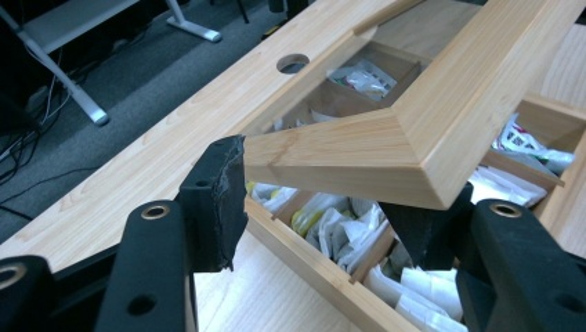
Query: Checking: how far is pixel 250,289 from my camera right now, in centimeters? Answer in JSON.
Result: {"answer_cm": 26.5}
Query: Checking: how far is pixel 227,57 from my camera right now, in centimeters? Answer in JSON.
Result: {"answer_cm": 167.2}
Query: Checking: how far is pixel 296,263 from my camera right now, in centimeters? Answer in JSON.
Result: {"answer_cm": 22.7}
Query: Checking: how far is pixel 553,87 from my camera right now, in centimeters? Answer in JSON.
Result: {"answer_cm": 34.3}
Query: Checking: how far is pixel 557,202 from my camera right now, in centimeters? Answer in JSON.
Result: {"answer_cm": 19.3}
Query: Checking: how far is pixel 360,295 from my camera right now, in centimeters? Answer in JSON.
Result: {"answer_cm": 17.9}
